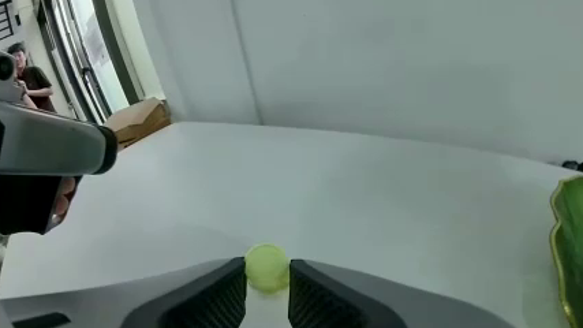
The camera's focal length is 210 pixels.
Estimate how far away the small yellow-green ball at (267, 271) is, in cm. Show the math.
Physical size: about 2.2 cm
Opposite edges: (267, 243), (267, 294)
Size in the image = 294 - 243 = 51 px
Depth = focal length * physical size / size in the image = 210 * 2.2 / 51 = 9.1 cm
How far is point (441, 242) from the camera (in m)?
0.144
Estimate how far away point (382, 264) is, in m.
0.147
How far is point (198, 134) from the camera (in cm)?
50.2
